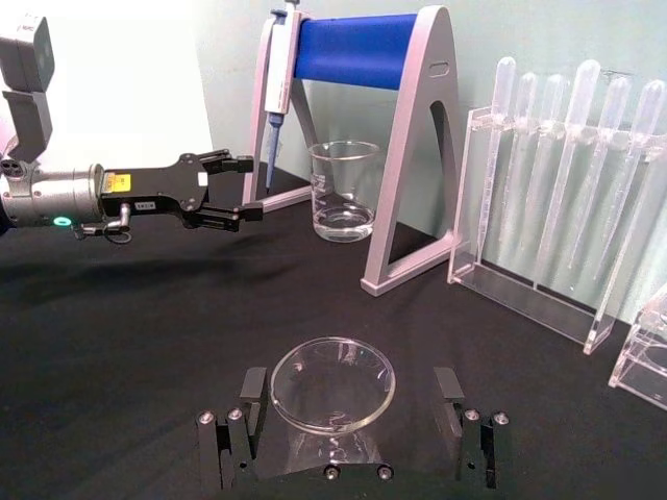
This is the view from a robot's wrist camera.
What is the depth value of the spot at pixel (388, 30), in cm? 39.9
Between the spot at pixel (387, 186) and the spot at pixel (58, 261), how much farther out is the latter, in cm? 12.2
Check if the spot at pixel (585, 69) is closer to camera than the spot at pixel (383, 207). Yep
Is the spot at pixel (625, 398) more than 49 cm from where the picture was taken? Nope
